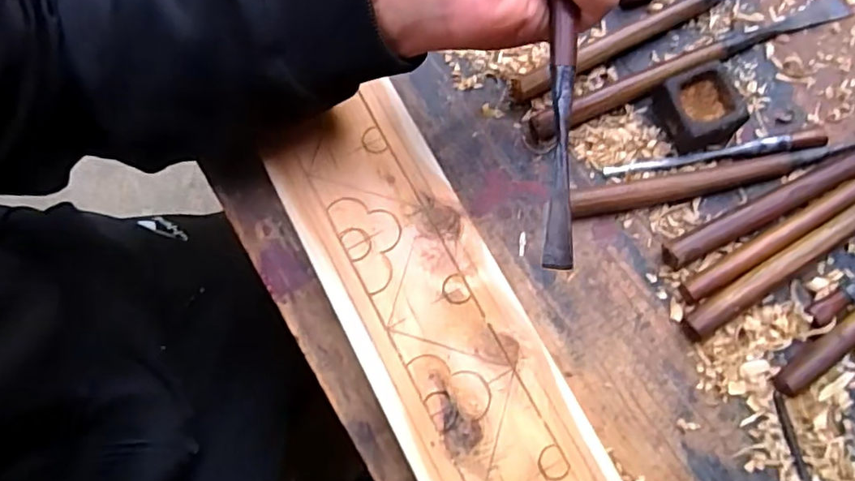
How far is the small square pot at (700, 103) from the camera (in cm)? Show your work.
Opposite edges: (664, 131), (735, 87)
Actual size ≈ 5.7 cm
Apparent size = sqrt((735 - 664)^2 + (131 - 87)^2) = 84 px
Focal length ≈ 590 px
Depth = focal length * actual size / apparent size = 590 * 5.7 / 84 = 40.0 cm
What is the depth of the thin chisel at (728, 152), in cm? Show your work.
Opposite edges: (601, 170), (828, 136)
Actual size ≈ 15.6 cm
Apparent size = sqrt((828 - 601)^2 + (170 - 136)^2) = 230 px
Depth = focal length * actual size / apparent size = 590 * 15.6 / 230 = 40.0 cm
